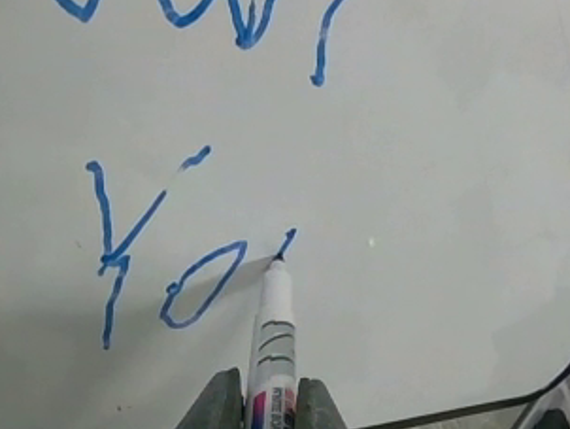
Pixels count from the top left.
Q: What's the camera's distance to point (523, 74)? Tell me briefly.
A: Relative to the camera, point (523, 74) sits at a depth of 21.0 cm.
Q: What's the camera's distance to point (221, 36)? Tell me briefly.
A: Relative to the camera, point (221, 36) sits at a depth of 16.3 cm.
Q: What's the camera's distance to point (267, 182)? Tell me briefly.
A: Relative to the camera, point (267, 182) sits at a depth of 19.1 cm.
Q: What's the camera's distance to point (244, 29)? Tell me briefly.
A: Relative to the camera, point (244, 29) sits at a depth of 16.4 cm.
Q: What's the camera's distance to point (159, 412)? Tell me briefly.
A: Relative to the camera, point (159, 412) sits at a depth of 22.6 cm.
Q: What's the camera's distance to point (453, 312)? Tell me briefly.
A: Relative to the camera, point (453, 312) sits at a depth of 26.6 cm.
